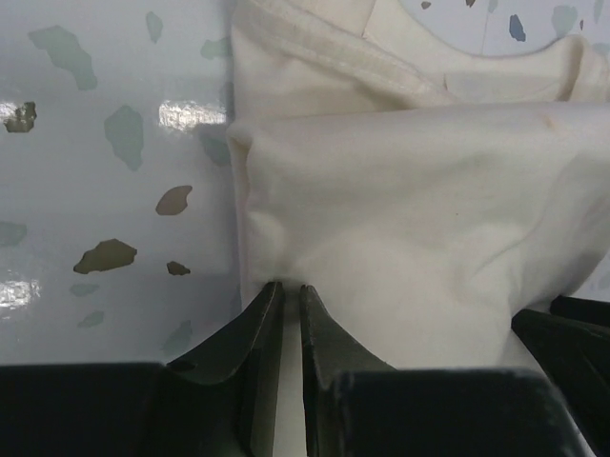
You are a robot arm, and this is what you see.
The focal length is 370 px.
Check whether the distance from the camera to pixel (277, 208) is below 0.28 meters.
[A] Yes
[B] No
A
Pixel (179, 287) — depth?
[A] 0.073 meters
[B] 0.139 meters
B
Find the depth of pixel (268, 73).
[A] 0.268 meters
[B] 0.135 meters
B
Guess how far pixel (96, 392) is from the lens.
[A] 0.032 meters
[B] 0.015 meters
A
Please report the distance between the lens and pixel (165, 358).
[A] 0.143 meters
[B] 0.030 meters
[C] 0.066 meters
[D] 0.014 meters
A
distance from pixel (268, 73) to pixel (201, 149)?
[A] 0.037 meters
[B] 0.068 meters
A
